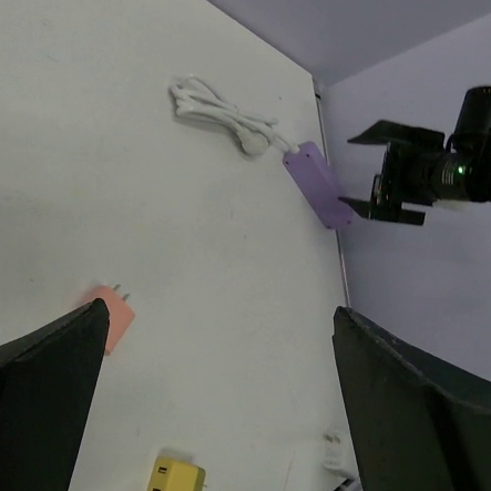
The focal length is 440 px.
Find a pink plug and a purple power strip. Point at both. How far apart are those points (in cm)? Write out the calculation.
Pink plug: pixel (121, 312), depth ≈ 36.8 cm
Purple power strip: pixel (308, 167), depth ≈ 66.2 cm
Difference in the image plane ≈ 27.9 cm
Depth difference = 66.2 - 36.8 = 29.4 cm
Straight-line distance = sqrt(difference in the image plane^2 + depth difference^2) = sqrt(27.9^2 + 29.4^2) = 40.5 cm
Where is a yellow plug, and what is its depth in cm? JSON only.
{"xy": [175, 486], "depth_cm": 38.6}
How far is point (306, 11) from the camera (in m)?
0.628
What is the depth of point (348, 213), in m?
0.709
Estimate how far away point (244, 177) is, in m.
0.584
